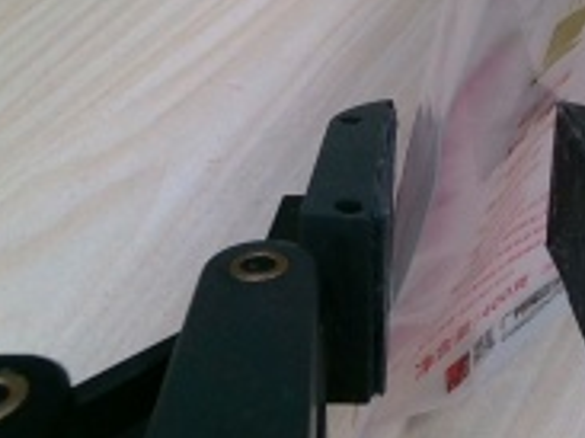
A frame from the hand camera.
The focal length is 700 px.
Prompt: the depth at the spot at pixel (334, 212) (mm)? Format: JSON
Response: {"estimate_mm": 84}

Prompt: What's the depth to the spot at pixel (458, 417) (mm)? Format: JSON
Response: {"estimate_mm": 192}

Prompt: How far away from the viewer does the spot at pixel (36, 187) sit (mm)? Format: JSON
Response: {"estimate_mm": 230}

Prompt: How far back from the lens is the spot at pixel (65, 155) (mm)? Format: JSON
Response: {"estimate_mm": 235}

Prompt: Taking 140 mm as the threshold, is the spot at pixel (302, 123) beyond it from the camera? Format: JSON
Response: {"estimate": true}

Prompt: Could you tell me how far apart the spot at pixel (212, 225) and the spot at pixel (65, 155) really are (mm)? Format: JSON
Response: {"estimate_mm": 53}

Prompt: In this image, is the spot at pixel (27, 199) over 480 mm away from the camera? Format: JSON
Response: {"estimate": false}

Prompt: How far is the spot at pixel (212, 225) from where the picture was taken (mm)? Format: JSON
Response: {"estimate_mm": 222}

